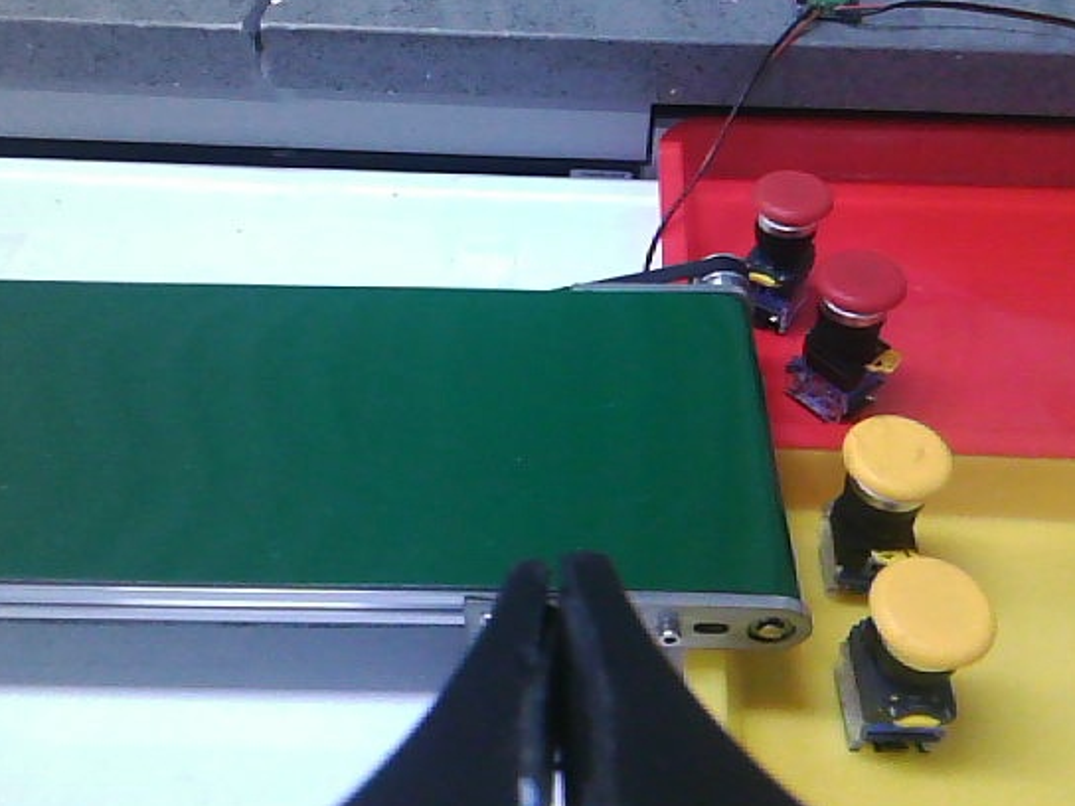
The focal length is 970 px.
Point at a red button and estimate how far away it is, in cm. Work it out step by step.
Pixel: (791, 198)
Edges: (755, 198), (832, 198)
Apparent size = 832 - 755 = 77 px
Physical size ≈ 3.5 cm
Distance = focal length × physical size / apparent size = 970 × 3.5 / 77 = 44.1 cm
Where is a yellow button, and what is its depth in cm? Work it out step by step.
Pixel: (931, 613)
Edges: (904, 559), (958, 667)
Apparent size = √((958 - 904)² + (667 - 559)²) = 121 px
Physical size ≈ 3.6 cm
Distance = focal length × physical size / apparent size = 970 × 3.6 / 121 = 28.9 cm
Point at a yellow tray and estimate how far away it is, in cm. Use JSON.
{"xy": [1064, 761], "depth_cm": 34.7}
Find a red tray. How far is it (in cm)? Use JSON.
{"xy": [1042, 238], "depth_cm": 55.3}
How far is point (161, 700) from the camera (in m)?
0.37
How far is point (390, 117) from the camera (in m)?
0.58
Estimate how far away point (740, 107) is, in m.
0.55
